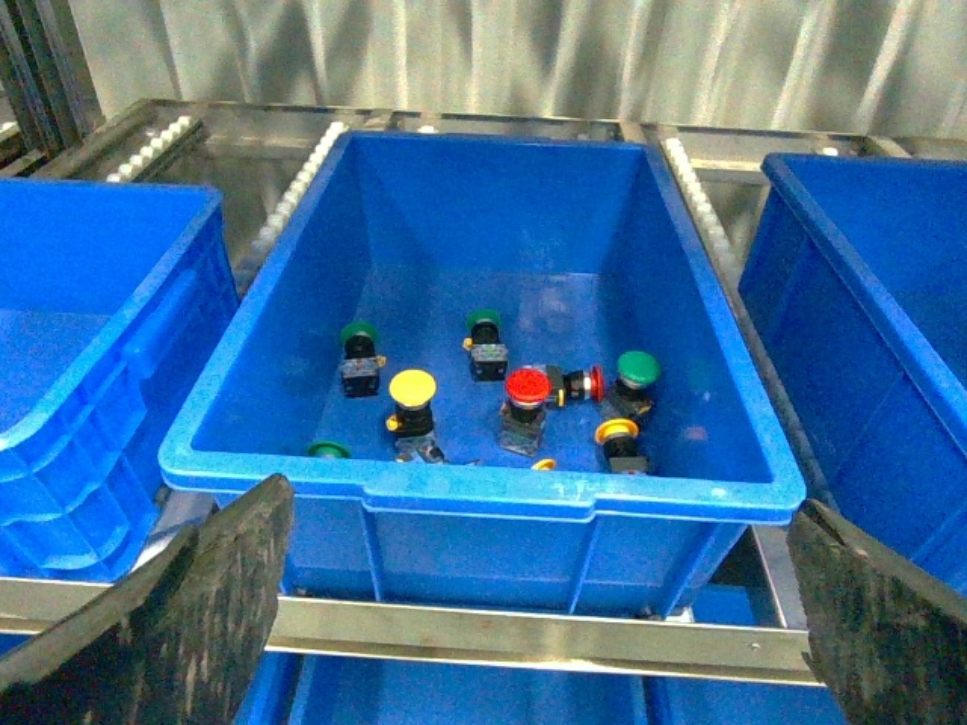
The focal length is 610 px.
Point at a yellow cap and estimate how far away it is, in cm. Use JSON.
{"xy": [411, 385], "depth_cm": 52.3}
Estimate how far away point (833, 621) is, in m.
0.088
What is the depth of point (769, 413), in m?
0.365
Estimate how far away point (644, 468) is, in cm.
52.5
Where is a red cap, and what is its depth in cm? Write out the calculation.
Position in the image: (529, 385)
Opposite edges: (505, 386), (550, 386)
Size in pixels = 550 − 505 = 45 px
Real size ≈ 3.9 cm
Depth = focal length × real size / size in pixels = 610 × 3.9 / 45 = 52.9 cm
